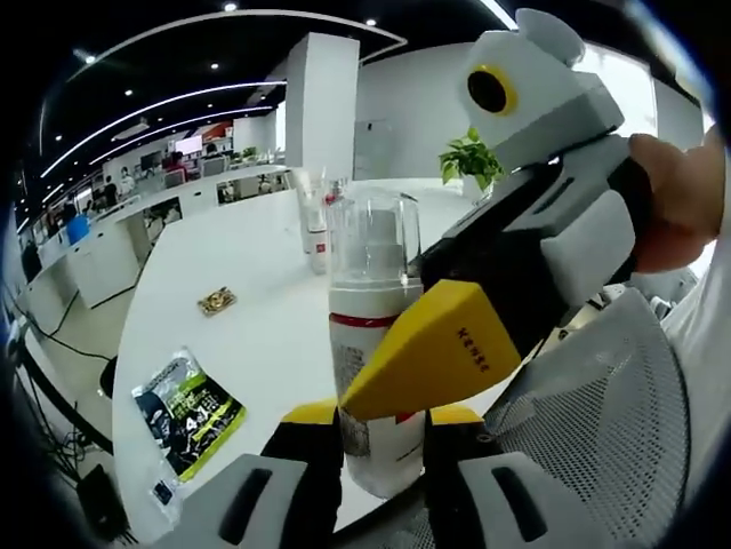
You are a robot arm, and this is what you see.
* **pixel column 407, row 389 depth value (cm):** 5.6
* **pixel column 313, row 408 distance from lens (cm):** 9.0
* **3D distance between pixel column 407, row 389 and pixel column 393, row 170 (cm):** 338.2
* **pixel column 473, row 100 range from camera (cm):** 8.3
